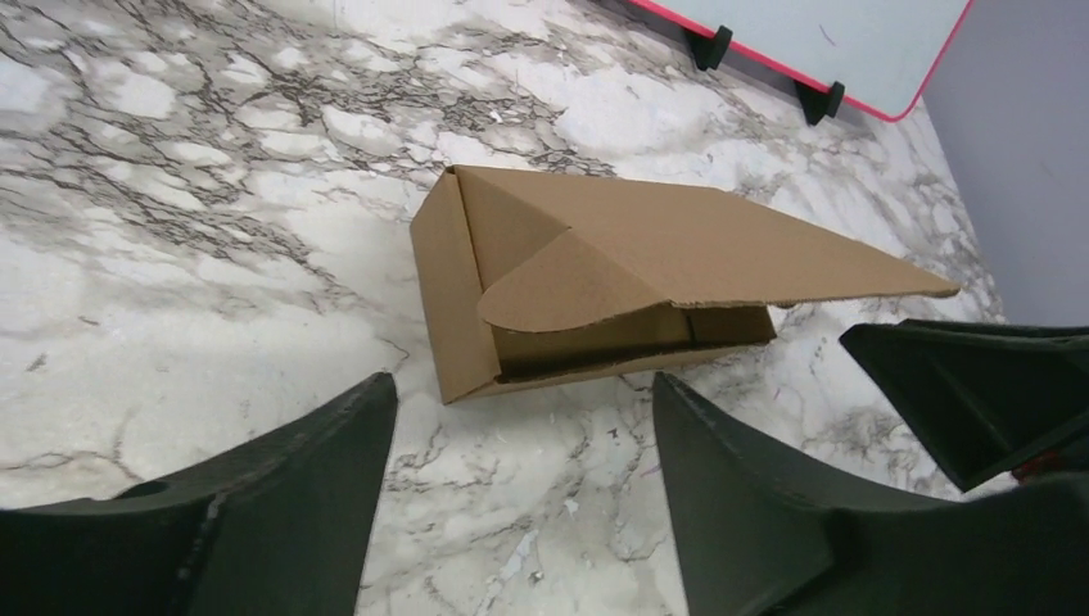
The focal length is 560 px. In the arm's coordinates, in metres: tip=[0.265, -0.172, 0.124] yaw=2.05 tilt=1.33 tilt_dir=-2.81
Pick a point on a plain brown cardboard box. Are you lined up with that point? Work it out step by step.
Plain brown cardboard box: at (595, 276)
Going straight down, the gripper lands at: (398, 452)
Offset right in the picture ~ 0.010 m
Offset up in the picture ~ 0.026 m
Picture right, in the arm's axes = (cos(yaw), sin(yaw)) = (cos(2.05), sin(2.05)) = (-0.461, 0.887)
Picture up, in the arm's axes = (-sin(yaw), cos(yaw)) = (-0.887, -0.461)
Move = offset right * picture right + offset up * picture up = 0.010 * (-0.461, 0.887) + 0.026 * (-0.887, -0.461) = (-0.028, -0.003) m
Goal = tip + move = (0.265, -0.172) + (-0.028, -0.003) = (0.237, -0.175) m
Length of the move = sqrt((-0.028)**2 + (-0.003)**2) = 0.028 m
Lined up (within 0.02 m)? 0.028 >= 0.02, so no
